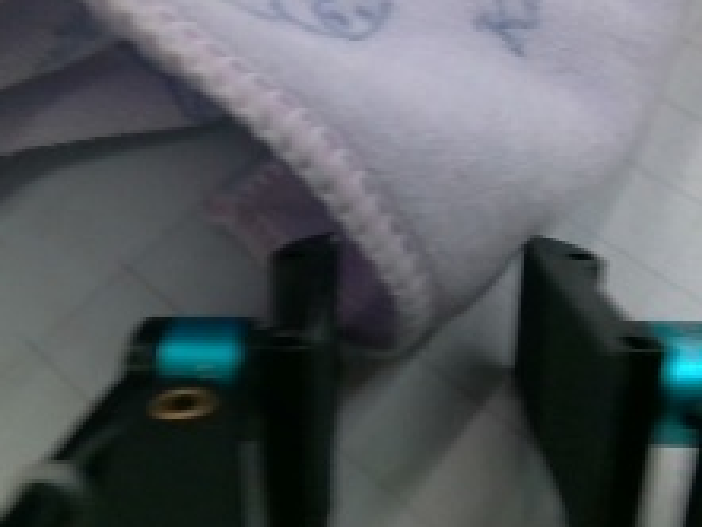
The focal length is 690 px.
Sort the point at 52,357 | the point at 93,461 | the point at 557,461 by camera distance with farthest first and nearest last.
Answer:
the point at 52,357 → the point at 557,461 → the point at 93,461

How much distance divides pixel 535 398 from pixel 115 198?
82 mm

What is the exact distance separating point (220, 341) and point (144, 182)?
0.065 metres

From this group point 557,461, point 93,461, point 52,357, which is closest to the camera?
point 93,461

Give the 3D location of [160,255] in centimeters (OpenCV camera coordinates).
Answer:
(-3.3, -0.1, 12.2)

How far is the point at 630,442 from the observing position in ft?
0.230

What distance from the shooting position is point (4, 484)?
10.2cm

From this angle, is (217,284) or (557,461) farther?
(217,284)

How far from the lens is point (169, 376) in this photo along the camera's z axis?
7.3cm

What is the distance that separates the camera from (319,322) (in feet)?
0.253

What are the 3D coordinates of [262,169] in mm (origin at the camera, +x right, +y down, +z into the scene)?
(-16, -17, 128)

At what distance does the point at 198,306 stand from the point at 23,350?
0.029 metres

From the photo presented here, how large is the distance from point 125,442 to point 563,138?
65 millimetres

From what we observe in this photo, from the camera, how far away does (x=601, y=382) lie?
0.231 feet

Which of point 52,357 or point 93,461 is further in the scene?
point 52,357

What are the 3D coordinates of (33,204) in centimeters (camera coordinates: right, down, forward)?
(-5.8, -1.1, 12.8)

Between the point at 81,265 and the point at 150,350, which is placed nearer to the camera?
the point at 150,350

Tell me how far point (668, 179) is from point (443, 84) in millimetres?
73

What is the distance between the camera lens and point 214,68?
2.64 inches

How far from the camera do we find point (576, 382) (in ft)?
0.251

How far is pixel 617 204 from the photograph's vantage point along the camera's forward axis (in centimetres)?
12.8

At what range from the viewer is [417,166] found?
7.5cm

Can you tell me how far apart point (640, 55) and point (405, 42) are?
44 millimetres
